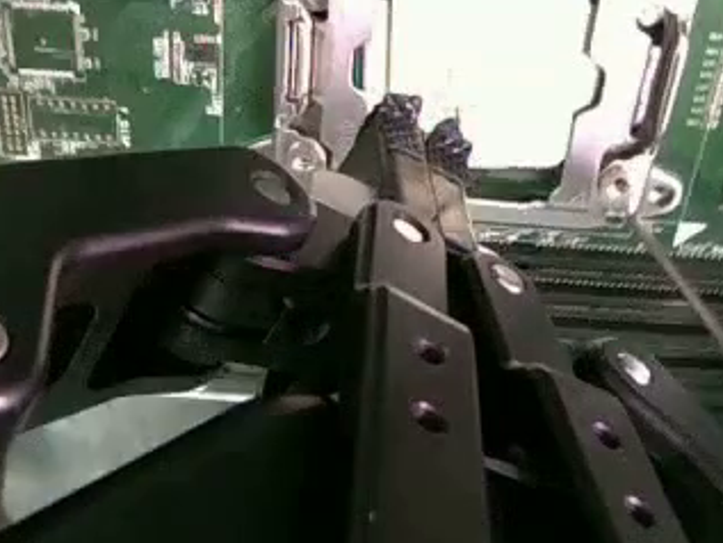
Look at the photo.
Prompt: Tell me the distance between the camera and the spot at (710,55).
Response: 0.191 m

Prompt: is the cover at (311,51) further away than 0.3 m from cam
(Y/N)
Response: N

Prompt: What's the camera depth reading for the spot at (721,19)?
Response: 0.186 m

